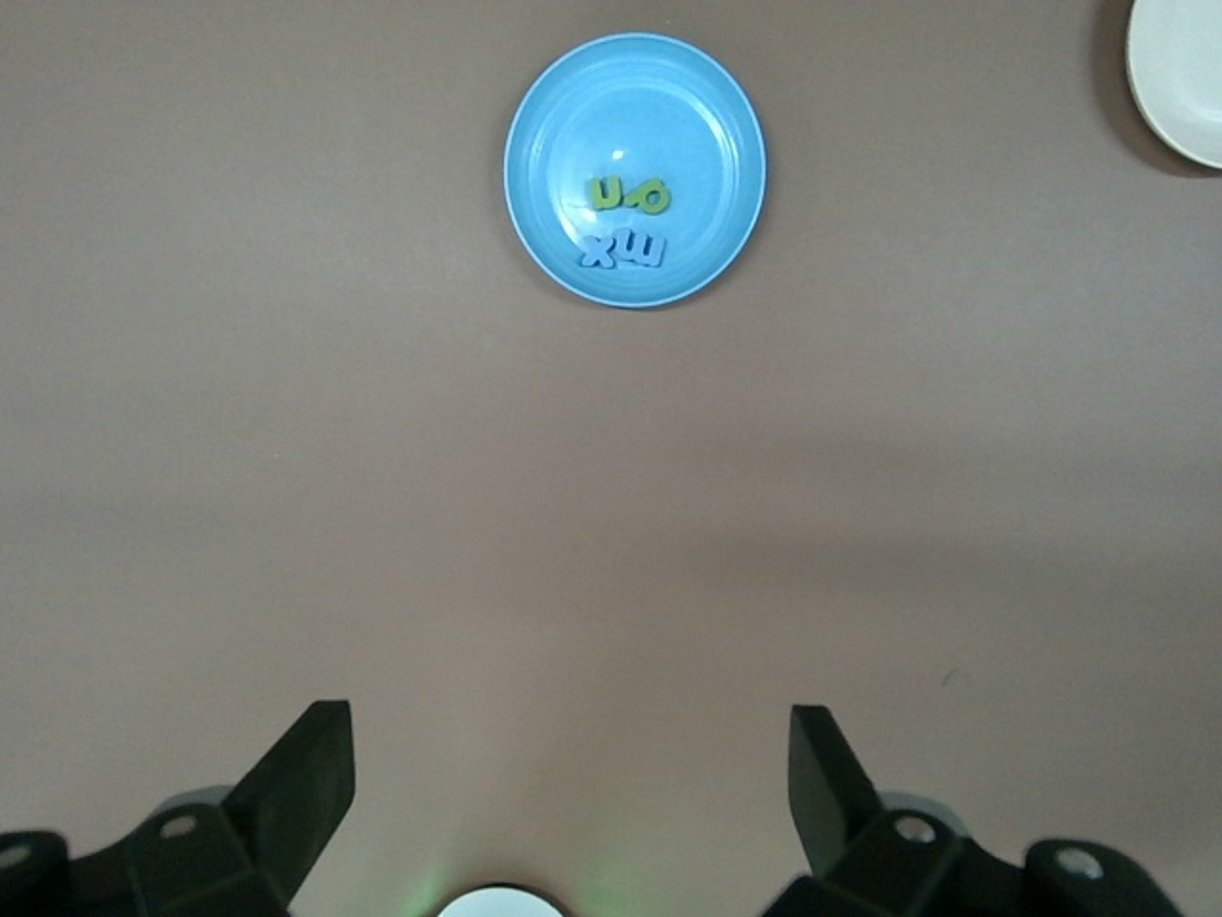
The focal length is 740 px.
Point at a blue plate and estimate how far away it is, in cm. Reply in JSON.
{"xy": [638, 113], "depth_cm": 57.2}
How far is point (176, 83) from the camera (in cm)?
58.0
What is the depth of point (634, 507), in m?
0.636
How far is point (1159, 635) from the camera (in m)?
0.649
